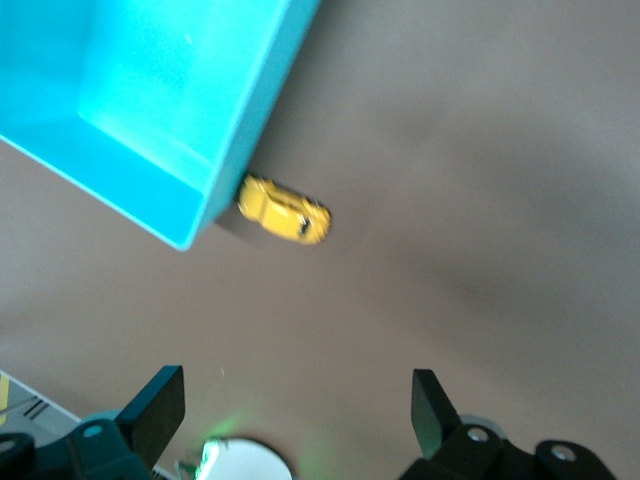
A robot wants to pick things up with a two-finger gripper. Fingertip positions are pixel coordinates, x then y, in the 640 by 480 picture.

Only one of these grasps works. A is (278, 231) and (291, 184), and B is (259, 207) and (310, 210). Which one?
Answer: A

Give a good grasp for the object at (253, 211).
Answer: [[277, 236], [293, 179]]

